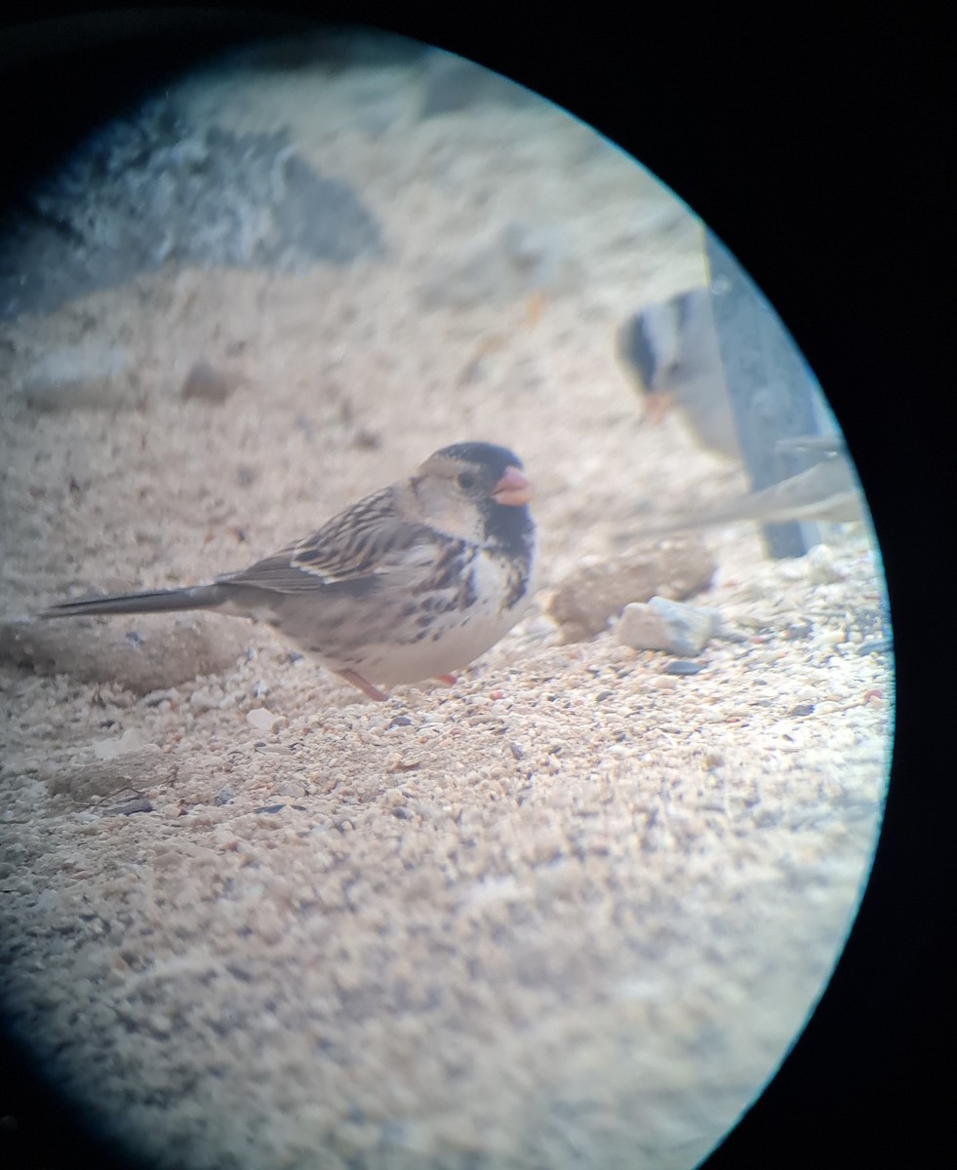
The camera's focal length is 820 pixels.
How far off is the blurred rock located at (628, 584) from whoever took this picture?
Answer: Looks like 28.5 cm.
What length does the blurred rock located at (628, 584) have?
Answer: Approximately 5.9 cm.
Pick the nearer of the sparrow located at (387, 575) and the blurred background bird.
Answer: The nearer one is the blurred background bird.
